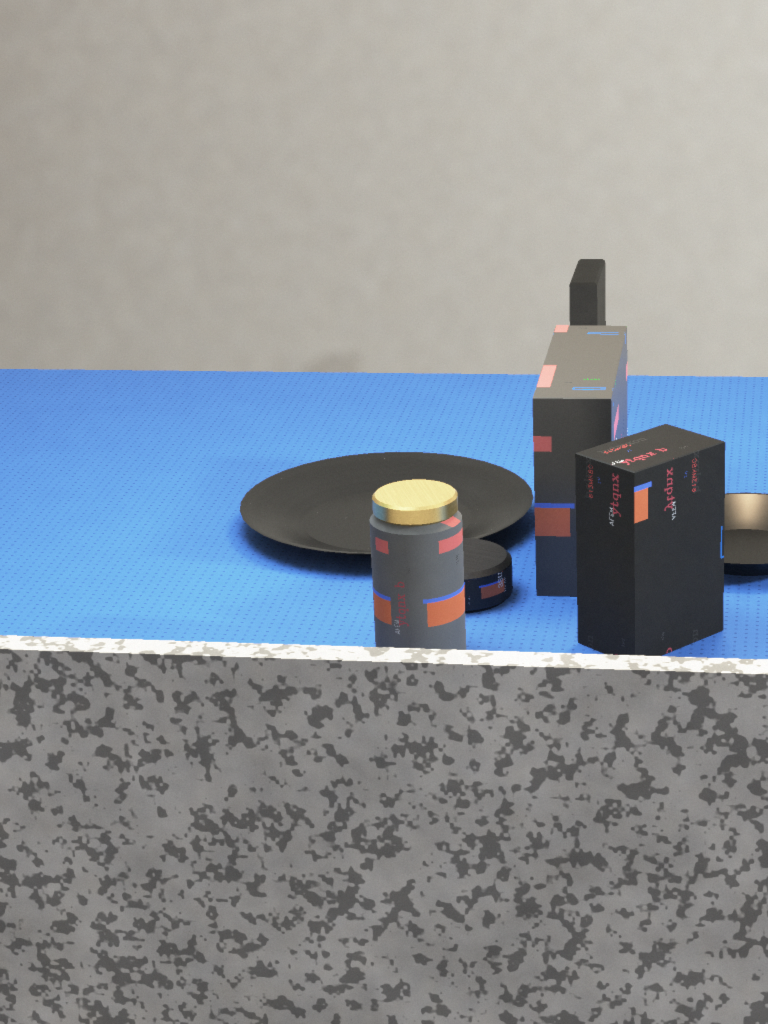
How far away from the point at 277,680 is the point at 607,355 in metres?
0.647

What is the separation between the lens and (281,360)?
15.711 ft

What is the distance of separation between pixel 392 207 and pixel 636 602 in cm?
295.9

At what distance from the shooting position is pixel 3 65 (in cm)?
478.7

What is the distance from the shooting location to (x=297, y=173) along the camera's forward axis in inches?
182.23

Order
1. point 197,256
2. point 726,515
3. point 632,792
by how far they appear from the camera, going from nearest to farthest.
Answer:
point 632,792
point 726,515
point 197,256

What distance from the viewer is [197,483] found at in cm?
214.7

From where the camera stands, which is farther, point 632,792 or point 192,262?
point 192,262

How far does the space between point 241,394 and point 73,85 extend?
251.1cm

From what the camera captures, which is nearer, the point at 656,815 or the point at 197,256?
the point at 656,815

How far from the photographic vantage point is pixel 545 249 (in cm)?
449.2

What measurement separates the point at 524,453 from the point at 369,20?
245.0 centimetres

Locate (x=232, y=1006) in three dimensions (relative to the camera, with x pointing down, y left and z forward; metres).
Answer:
(0.308, 0.094, 1.429)

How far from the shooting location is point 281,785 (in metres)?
1.367

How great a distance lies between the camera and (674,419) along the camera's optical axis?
89.17 inches

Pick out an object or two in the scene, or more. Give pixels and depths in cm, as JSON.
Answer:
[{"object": "jar", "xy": [418, 566], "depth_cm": 168.8}, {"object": "plate", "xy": [348, 484], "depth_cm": 210.1}]

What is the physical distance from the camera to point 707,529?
1.734m

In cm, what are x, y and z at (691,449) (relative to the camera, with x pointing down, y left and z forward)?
(-4.7, -22.9, 170.7)
